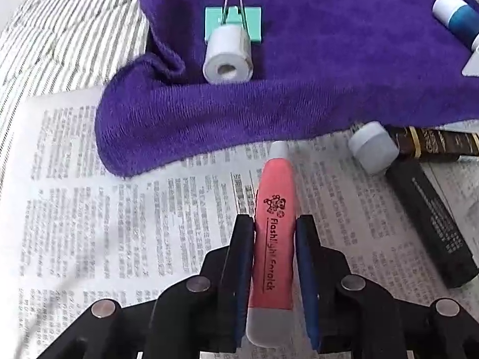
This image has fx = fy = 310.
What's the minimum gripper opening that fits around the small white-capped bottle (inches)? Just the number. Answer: 0.9
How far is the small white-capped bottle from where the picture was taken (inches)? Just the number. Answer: 6.4
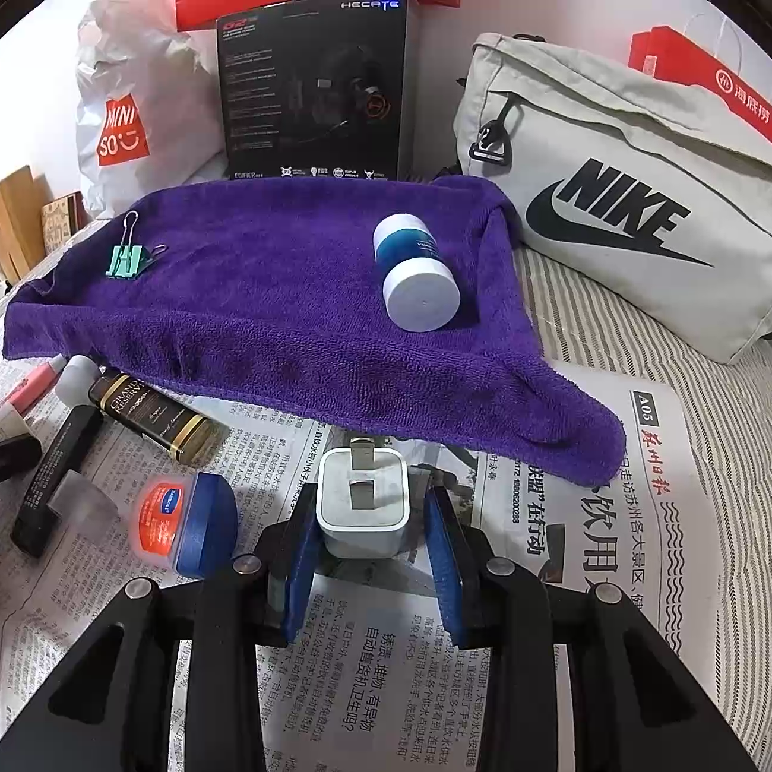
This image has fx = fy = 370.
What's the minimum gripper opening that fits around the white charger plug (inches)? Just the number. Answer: 1.1
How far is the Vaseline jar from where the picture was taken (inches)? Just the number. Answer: 3.8
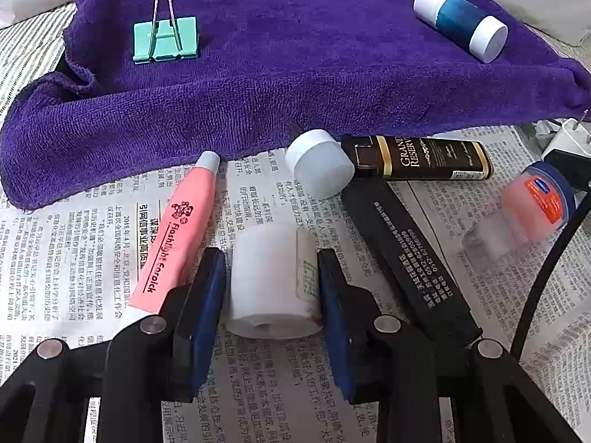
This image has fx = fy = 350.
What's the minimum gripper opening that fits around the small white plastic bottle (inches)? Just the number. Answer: 1.0
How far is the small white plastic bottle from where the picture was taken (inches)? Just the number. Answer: 3.8
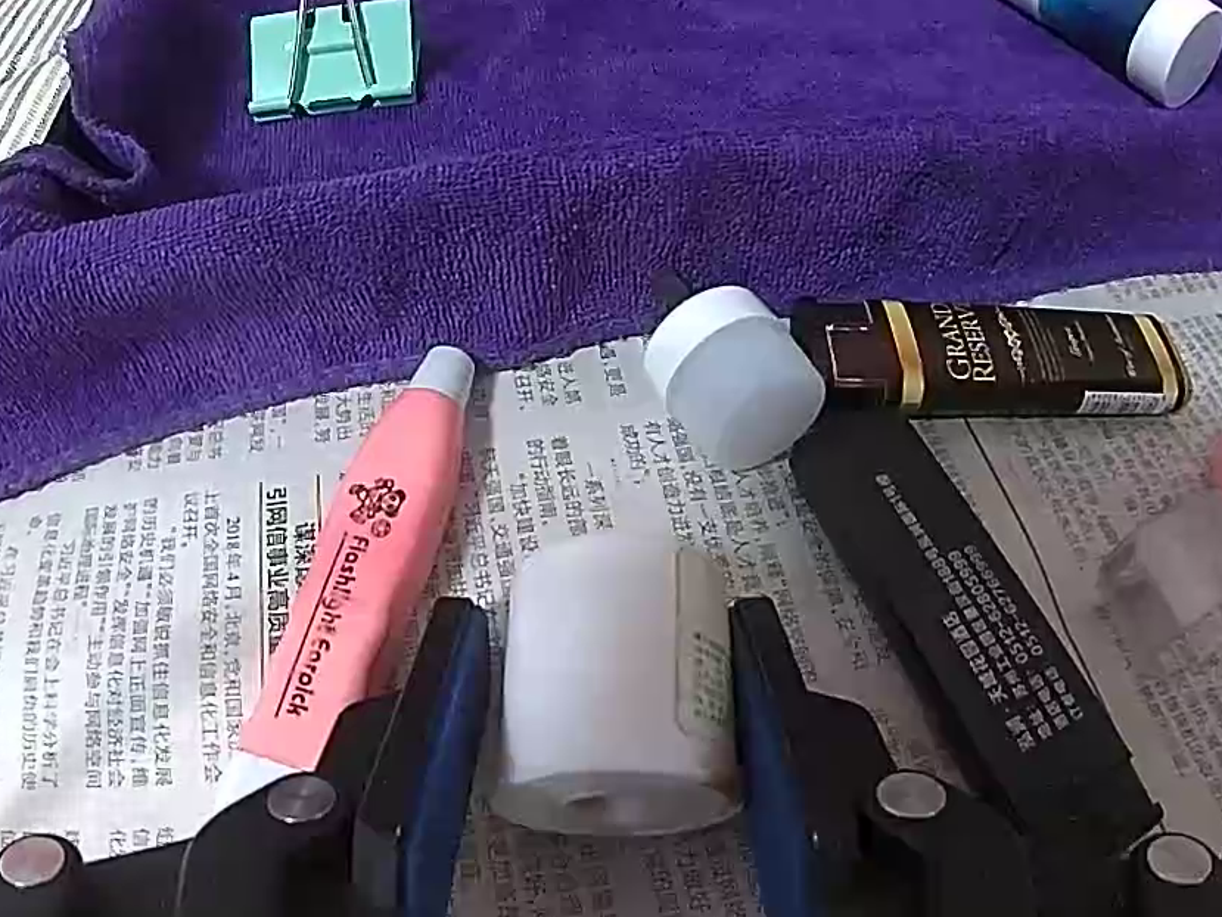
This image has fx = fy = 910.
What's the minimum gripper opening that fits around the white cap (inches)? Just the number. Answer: 1.1
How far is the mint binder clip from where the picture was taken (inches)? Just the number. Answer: 8.0
